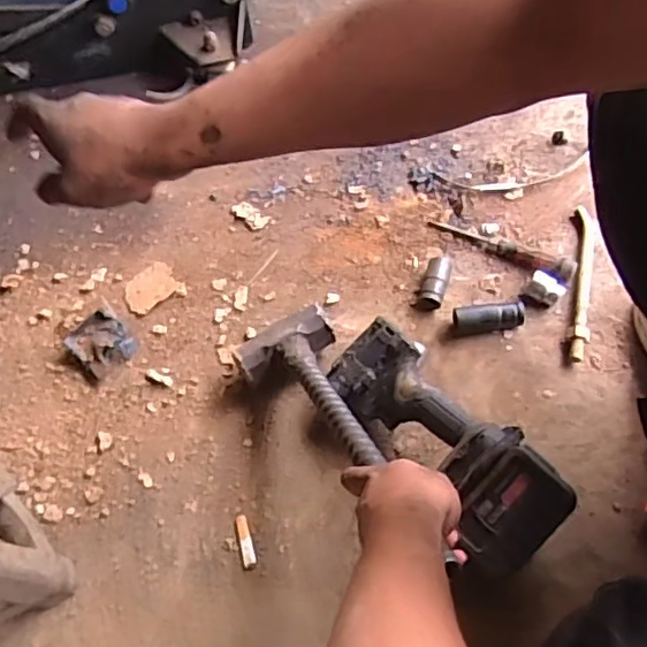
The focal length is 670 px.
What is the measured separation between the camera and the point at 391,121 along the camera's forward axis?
403 mm

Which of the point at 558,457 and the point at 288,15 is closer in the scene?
the point at 558,457

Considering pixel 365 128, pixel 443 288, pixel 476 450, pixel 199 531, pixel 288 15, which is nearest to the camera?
pixel 365 128

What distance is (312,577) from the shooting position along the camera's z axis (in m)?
0.673

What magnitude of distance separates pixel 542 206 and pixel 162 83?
603 millimetres

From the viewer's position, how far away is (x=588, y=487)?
0.693m

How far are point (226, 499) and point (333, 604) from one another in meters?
0.156

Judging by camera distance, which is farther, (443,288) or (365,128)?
(443,288)

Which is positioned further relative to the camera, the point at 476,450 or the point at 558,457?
the point at 558,457

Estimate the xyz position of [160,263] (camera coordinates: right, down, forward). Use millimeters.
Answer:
(-207, -77, 863)

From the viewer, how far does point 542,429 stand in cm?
72.5

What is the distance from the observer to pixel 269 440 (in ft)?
2.447

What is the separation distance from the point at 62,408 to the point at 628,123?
641mm

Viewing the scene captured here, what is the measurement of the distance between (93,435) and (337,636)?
1.691 ft

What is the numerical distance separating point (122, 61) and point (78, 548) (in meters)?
0.694

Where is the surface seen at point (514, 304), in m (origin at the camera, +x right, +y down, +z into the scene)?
(0.219, -0.022, 0.771)

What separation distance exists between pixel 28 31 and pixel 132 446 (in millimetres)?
614

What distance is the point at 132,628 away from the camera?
655mm

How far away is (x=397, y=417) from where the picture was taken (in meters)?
0.695

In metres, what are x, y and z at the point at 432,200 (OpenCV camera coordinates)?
(0.143, -0.160, 0.880)

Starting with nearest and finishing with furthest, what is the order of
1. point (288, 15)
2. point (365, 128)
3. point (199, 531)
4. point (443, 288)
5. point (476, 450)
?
point (365, 128) → point (476, 450) → point (199, 531) → point (443, 288) → point (288, 15)

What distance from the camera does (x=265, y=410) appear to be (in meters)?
0.762

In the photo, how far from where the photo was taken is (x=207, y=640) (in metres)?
0.643
